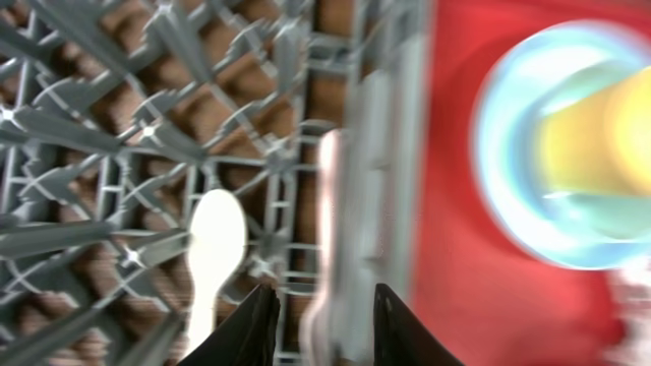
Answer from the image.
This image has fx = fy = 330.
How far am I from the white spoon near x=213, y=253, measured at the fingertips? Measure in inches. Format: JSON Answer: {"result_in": 4.4}
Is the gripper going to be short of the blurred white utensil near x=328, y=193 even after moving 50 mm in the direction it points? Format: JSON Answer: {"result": true}
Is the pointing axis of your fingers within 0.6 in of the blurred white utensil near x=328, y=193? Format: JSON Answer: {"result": false}
